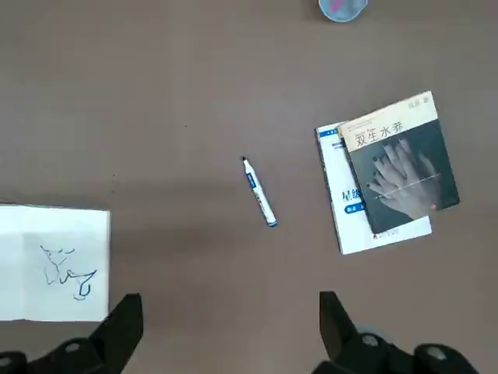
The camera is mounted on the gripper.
[request] How far is the marker from the end effector fingertips? Answer in cm. A rough figure will do. Format: JSON
[reply] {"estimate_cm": 39}
